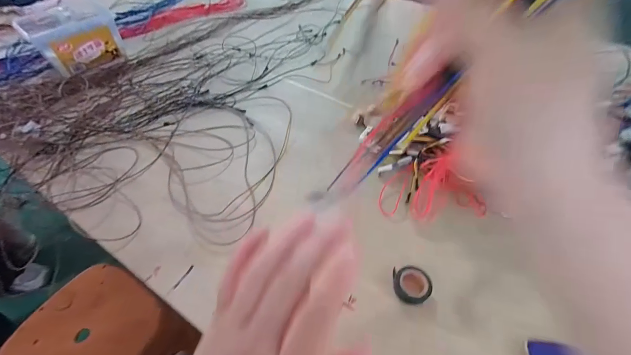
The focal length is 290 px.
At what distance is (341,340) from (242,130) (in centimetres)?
44.4

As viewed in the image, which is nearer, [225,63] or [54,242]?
[225,63]

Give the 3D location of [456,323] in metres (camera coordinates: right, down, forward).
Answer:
(0.188, 0.194, 0.386)

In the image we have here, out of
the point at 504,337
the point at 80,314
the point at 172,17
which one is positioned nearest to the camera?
the point at 504,337

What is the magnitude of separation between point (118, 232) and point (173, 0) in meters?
1.037

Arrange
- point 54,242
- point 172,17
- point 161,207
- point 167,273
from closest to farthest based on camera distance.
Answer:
point 167,273, point 161,207, point 172,17, point 54,242

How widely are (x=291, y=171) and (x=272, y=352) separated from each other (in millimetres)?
408

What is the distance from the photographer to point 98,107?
2.185 ft

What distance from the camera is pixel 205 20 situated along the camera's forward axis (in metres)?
0.974

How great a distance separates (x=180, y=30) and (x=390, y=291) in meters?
0.981

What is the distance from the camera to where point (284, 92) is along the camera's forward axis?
704 millimetres

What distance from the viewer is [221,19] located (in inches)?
38.80

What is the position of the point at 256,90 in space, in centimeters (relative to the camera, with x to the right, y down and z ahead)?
(-14.6, -21.4, 71.5)

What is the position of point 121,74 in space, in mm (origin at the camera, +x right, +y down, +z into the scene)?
(-509, -271, 761)

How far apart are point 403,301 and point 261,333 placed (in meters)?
0.314

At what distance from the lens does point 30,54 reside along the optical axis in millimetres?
783

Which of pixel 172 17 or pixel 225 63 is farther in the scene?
pixel 172 17

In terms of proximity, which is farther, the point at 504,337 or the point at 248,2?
the point at 248,2

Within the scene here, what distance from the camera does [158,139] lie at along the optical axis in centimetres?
60.2

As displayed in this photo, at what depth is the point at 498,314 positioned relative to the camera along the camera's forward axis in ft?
1.227

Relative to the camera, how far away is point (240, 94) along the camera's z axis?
70.7 centimetres

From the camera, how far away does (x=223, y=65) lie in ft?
2.628

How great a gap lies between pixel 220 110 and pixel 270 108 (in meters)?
0.116
